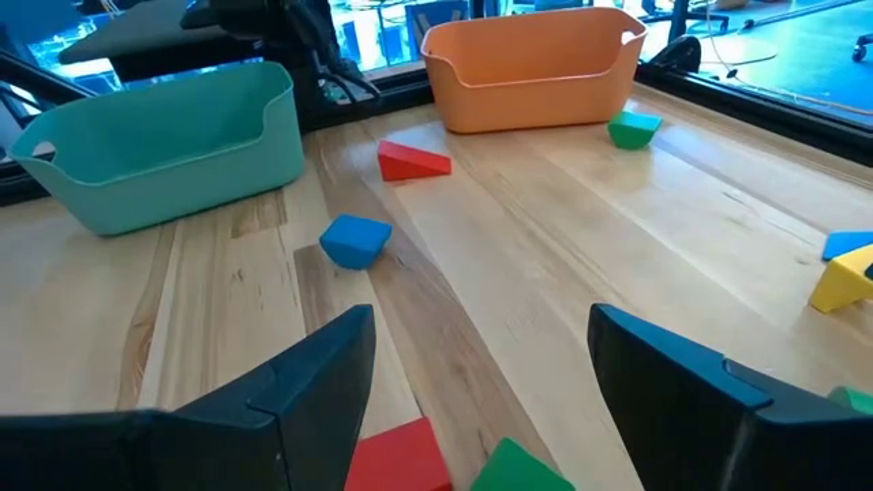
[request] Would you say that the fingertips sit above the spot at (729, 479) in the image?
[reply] Yes
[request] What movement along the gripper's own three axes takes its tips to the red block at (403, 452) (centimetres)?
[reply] Left: 2.7 centimeters / down: 7.8 centimeters / forward: 3.6 centimeters
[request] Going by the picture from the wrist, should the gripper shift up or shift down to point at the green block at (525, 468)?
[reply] Down
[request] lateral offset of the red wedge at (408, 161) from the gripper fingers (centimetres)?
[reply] Left: 4.2 centimeters
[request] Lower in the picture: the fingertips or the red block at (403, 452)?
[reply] The red block at (403, 452)
